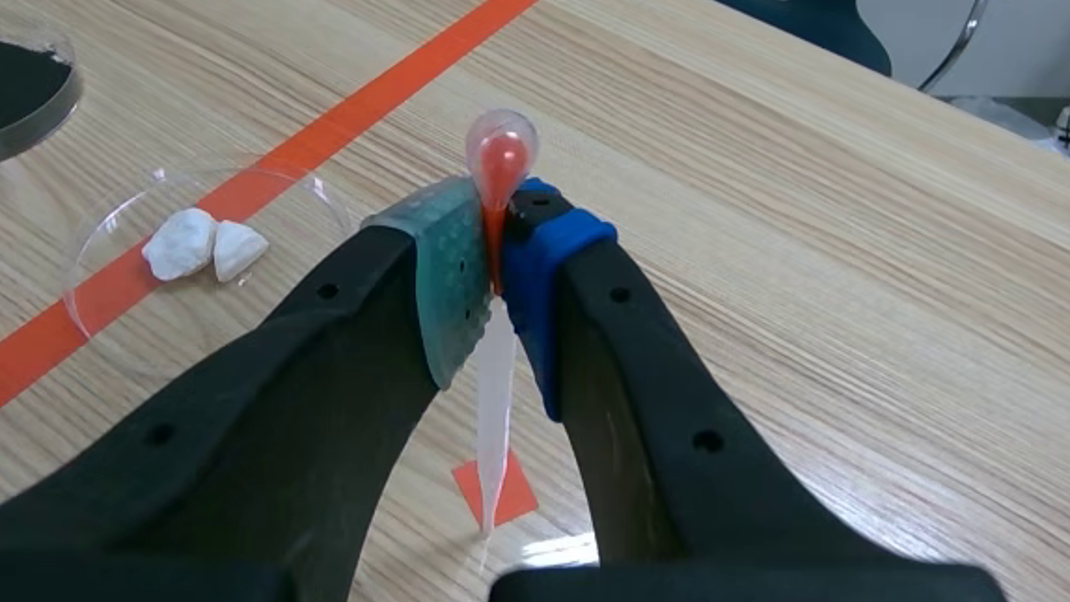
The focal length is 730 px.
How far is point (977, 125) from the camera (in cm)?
38.1
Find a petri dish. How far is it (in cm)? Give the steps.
Location: (187, 317)
Edges: (78, 325), (316, 177)
Apparent span = sqrt((316 - 78)^2 + (325 - 177)^2) = 280 px
Real span ≈ 9.4 cm
Distance = focal length * real span / apparent span = 730 * 9.4 / 280 = 24.5 cm
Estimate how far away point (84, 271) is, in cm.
24.5
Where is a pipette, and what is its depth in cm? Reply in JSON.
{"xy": [502, 140], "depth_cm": 11.8}
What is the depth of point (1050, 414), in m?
0.266
